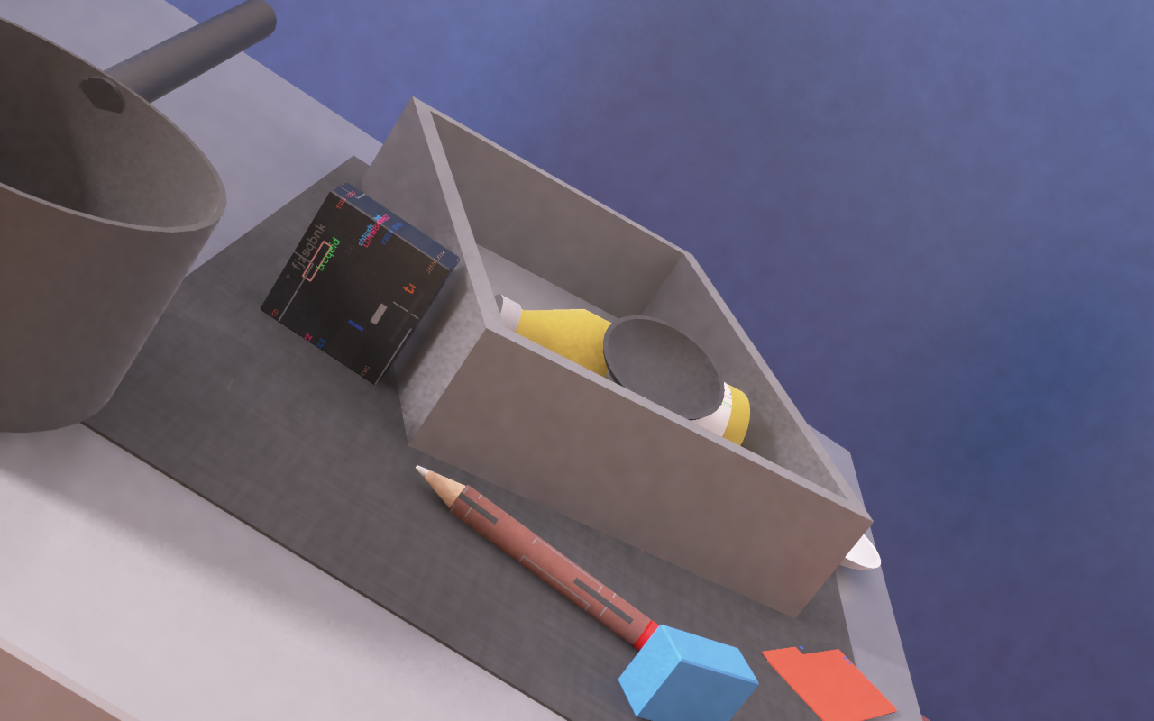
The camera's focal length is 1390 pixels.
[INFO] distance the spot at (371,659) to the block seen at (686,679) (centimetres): 14.7
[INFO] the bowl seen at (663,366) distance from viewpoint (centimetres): 84.1
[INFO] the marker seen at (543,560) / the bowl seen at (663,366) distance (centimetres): 22.0
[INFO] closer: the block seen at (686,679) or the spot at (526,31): block seen at (686,679)
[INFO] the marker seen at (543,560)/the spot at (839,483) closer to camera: marker seen at (543,560)
